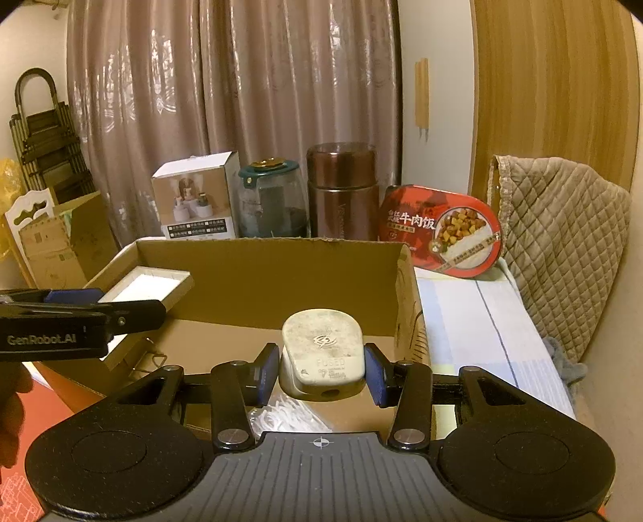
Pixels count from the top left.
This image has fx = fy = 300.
[request] What's the distance to the white plug at (322, 353) from the camera position? Answer in centimetres. A rough figure will do.
[reply] 13 centimetres
[request] What's the distance to the cardboard box at (257, 277) from the camera position? Answer in centimetres. A rough figure will do.
[reply] 33 centimetres
[request] What's the distance to the spot at (307, 121) from the camera position? Answer in centimetres. A rough figure will do.
[reply] 120 centimetres
[request] What's the distance to the spot at (126, 266) from the camera position? Answer in centimetres. A rough figure will do.
[reply] 32 centimetres
[request] What's the distance to the spot at (441, 247) from the camera position? Answer in centimetres. A rough figure will do.
[reply] 45 centimetres
